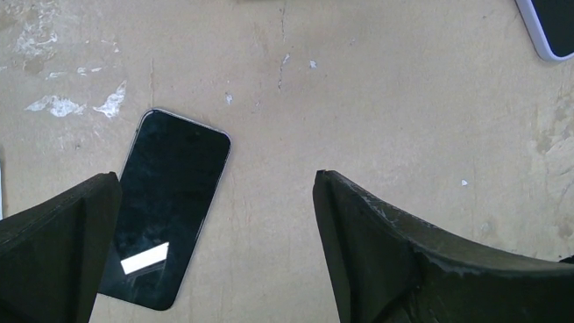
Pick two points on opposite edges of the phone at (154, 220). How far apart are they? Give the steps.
Physical size ≈ 14.4 cm
Edges: (126, 300), (191, 119)
Apparent size = √((191 - 126)² + (300 - 119)²) = 192 px
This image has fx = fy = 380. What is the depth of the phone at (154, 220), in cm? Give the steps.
Depth = focal length · physical size / apparent size = 380 · 14.4 / 192 = 28.5 cm
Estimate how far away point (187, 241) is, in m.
0.282
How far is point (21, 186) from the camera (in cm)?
27.4
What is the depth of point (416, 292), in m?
0.069
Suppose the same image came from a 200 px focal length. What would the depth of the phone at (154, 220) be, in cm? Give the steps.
Depth = focal length · physical size / apparent size = 200 · 14.4 / 192 = 15.0 cm
